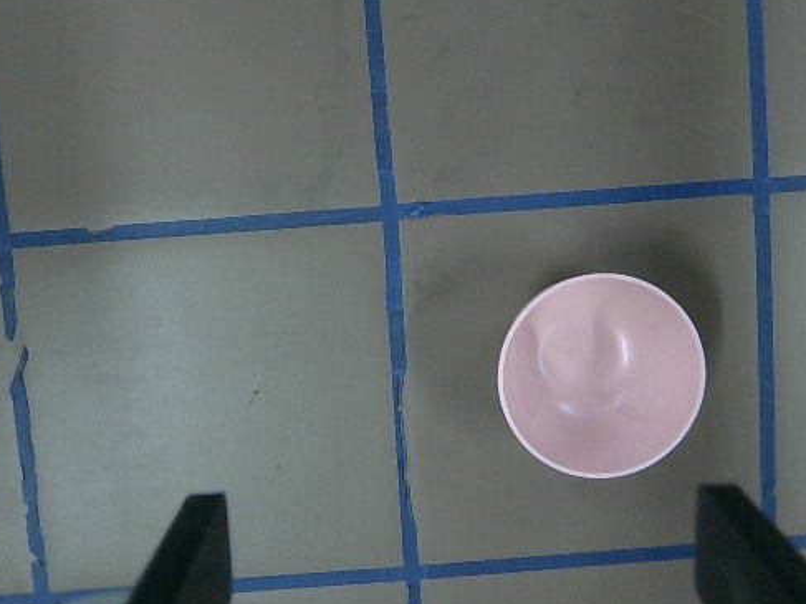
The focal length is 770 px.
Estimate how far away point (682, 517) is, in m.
0.500
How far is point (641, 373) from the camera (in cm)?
47.2
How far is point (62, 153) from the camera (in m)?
0.473
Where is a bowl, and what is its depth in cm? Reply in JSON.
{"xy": [601, 376], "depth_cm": 48.2}
